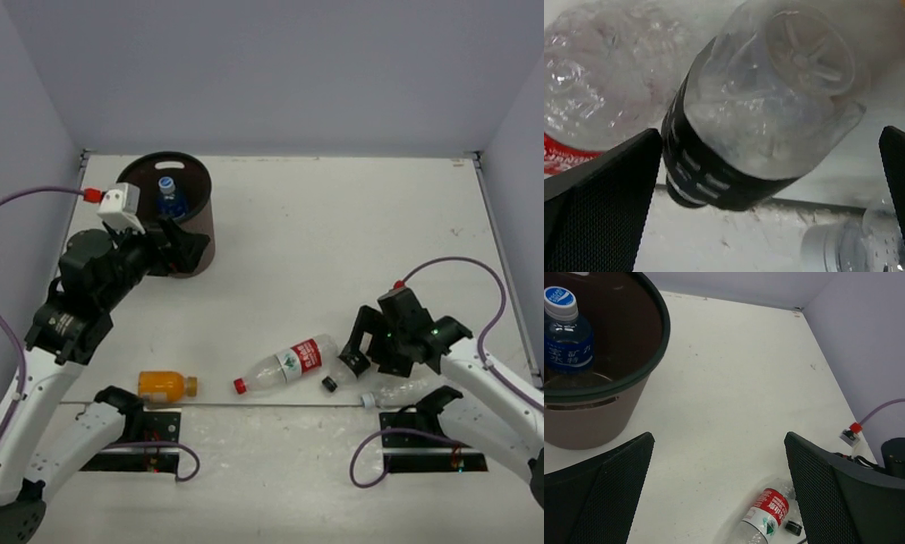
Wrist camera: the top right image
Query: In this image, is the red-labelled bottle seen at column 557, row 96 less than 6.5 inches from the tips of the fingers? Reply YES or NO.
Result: YES
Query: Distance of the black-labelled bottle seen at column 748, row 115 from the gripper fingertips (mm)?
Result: 32 millimetres
